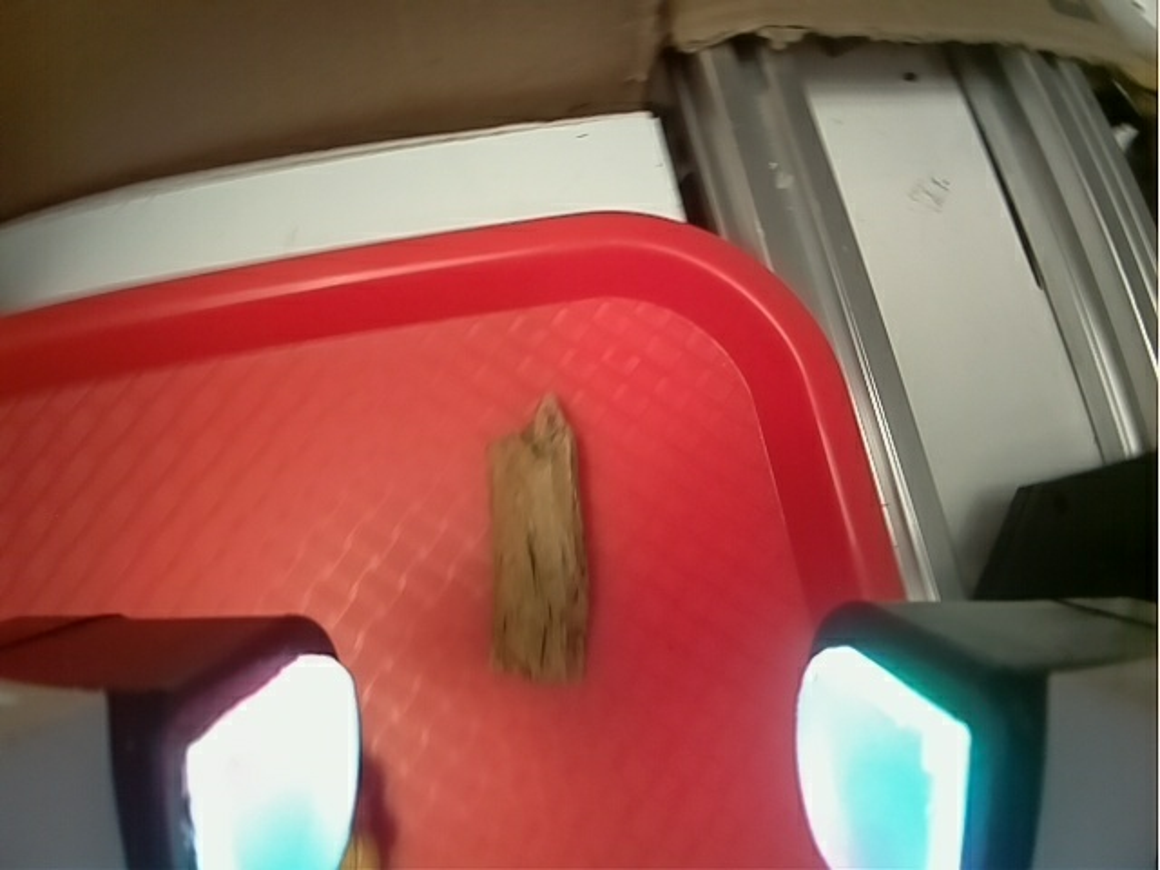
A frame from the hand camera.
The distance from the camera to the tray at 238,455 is 147 mm.
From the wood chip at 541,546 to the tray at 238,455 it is 79 mm.
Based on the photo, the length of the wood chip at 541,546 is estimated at 62 mm.
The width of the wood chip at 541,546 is 22 mm.
